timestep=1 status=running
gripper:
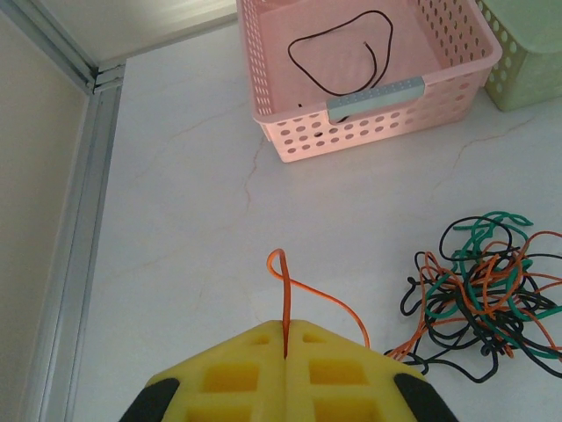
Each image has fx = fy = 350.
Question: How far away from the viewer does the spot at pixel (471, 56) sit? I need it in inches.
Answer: Maybe 12.3 inches.

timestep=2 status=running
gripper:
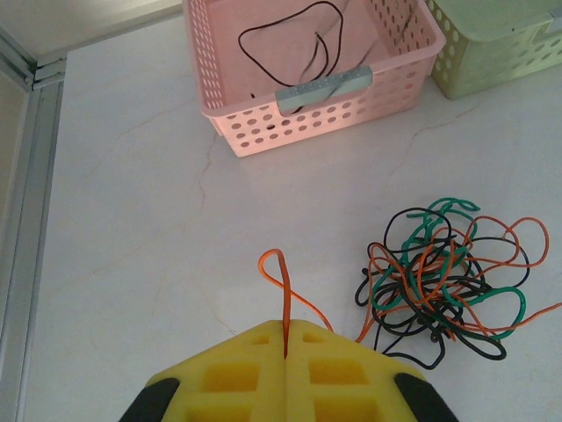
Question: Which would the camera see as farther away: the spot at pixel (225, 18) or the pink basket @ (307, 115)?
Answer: It's the spot at pixel (225, 18).

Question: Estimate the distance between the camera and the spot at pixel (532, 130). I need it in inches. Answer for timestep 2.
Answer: 12.4 inches, roughly.

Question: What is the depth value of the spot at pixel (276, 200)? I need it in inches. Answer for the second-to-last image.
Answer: 14.0 inches from the camera.

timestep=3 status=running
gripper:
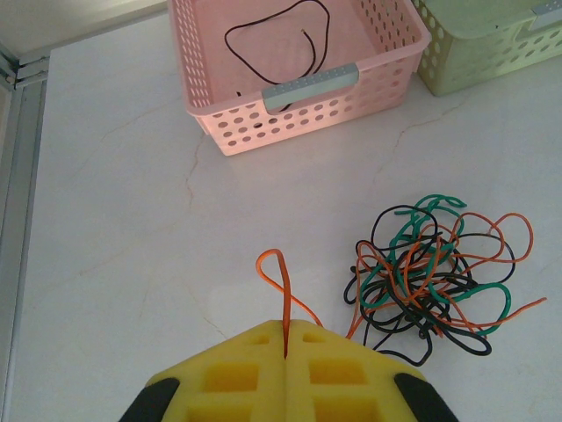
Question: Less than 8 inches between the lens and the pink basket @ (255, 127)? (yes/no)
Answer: No.

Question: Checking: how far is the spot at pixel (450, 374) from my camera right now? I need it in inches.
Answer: About 9.8 inches.

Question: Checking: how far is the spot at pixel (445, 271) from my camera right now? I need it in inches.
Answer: Roughly 10.8 inches from the viewpoint.

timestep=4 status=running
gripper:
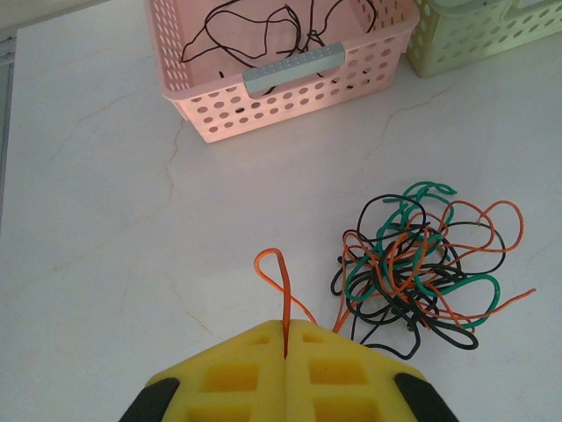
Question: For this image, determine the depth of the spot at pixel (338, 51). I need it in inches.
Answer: About 10.1 inches from the camera.

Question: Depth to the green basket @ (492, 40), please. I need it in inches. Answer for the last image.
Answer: The camera is 12.0 inches from the green basket @ (492, 40).

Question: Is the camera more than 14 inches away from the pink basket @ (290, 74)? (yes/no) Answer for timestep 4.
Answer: No.

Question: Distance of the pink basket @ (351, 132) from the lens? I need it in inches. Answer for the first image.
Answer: Roughly 13.0 inches.

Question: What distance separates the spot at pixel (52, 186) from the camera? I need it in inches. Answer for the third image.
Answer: The spot at pixel (52, 186) sits about 15.1 inches away.

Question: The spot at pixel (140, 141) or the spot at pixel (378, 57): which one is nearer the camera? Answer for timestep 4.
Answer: I'd say the spot at pixel (378, 57).

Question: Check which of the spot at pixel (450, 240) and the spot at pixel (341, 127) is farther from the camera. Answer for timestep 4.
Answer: The spot at pixel (341, 127) lies farther out.

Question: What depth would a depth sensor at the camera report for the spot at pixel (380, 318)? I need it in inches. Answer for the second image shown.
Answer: Depth: 10.6 inches.

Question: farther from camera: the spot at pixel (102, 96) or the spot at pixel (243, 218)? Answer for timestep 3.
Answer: The spot at pixel (102, 96) is further away.

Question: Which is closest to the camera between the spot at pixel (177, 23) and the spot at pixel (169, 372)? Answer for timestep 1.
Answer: The spot at pixel (169, 372), it seems.

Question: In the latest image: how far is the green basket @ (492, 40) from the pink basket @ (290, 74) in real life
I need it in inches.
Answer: 7.5 inches or so.

